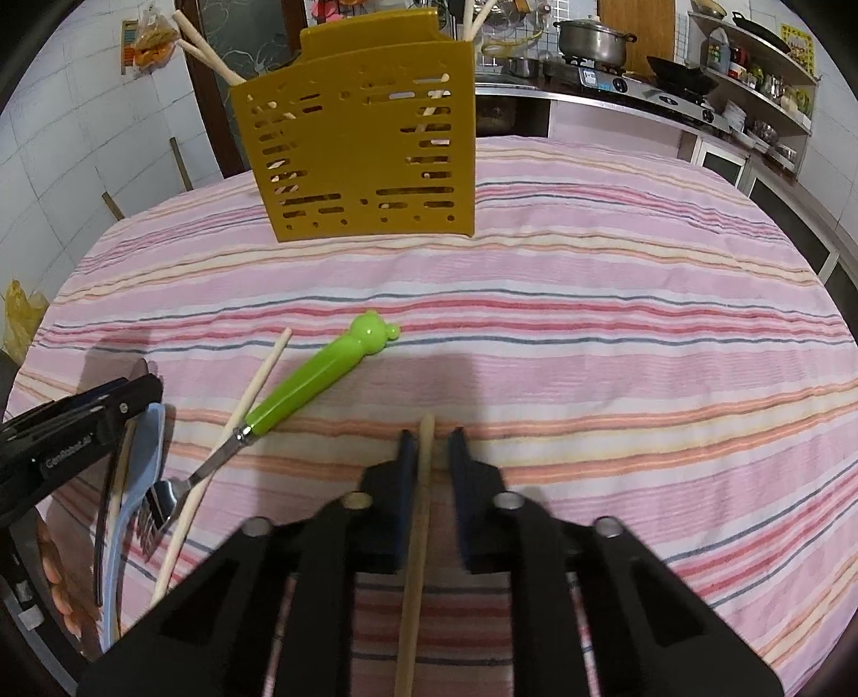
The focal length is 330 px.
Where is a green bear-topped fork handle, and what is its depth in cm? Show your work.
Position in the image: (368, 335)
Endpoints: (309, 359), (330, 386)
Size in the image = sqrt((330 - 309)^2 + (386 - 359)^2) = 34 px
Actual size: about 1.5 cm
Depth = focal length * actual size / size in the image = 330 * 1.5 / 34 = 14.6 cm
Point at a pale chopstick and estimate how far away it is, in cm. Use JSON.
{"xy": [248, 398], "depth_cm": 14.2}
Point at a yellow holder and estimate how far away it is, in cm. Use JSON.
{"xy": [359, 136], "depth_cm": 16.3}
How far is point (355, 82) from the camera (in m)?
0.135
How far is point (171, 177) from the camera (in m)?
1.119
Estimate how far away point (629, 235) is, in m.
0.198
